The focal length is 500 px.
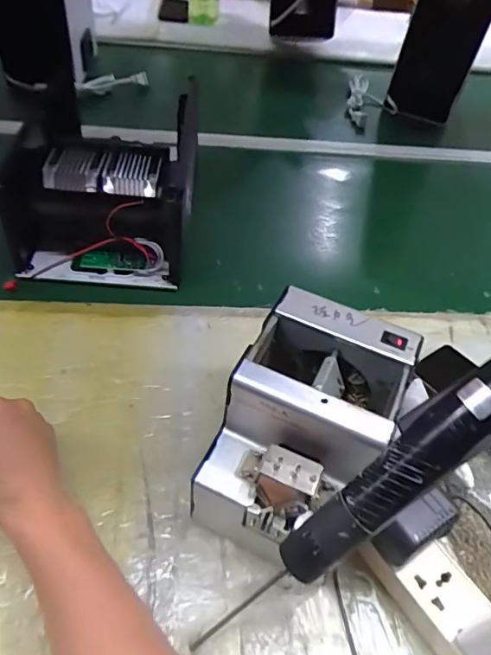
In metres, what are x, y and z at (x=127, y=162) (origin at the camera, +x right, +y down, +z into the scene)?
(-0.146, -0.204, 0.623)

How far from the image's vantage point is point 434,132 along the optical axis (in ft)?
3.566

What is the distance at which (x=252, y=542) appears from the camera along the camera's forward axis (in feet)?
1.417

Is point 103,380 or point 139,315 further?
point 139,315

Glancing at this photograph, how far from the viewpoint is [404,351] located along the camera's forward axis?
41.2 cm

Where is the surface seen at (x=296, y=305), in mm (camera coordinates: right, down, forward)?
(44, -19, 437)

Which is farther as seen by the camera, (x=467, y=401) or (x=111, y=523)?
(x=111, y=523)

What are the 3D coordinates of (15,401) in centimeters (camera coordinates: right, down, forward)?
(-19.0, 6.2, 41.3)

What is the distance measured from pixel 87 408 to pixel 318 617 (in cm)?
27.9

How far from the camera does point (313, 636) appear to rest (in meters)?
0.391

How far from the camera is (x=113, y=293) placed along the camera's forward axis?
0.634 m

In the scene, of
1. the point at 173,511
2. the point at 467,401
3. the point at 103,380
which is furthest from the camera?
the point at 103,380

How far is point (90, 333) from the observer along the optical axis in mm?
558

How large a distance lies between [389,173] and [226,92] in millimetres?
663

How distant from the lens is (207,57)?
3.986 feet

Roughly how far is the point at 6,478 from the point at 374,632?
1.017 feet

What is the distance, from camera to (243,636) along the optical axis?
38.0 cm

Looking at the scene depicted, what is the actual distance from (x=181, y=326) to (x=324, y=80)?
94.4cm

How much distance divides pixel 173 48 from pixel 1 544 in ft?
3.687

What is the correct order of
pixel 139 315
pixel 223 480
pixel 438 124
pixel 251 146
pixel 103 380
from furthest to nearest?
pixel 438 124, pixel 251 146, pixel 139 315, pixel 103 380, pixel 223 480

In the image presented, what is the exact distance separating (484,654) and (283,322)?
0.284m

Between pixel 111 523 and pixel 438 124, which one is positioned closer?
pixel 111 523

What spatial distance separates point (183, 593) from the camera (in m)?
0.401
